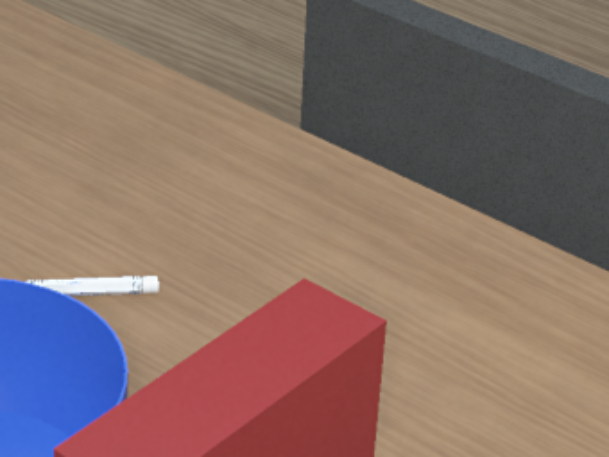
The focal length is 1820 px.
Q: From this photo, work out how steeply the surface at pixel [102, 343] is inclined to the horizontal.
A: 88°
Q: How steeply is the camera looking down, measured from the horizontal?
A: 34°
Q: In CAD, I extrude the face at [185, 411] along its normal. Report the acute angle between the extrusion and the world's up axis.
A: 0°
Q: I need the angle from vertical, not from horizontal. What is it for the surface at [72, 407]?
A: 24°
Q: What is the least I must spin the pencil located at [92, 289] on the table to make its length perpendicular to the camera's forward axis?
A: 7°
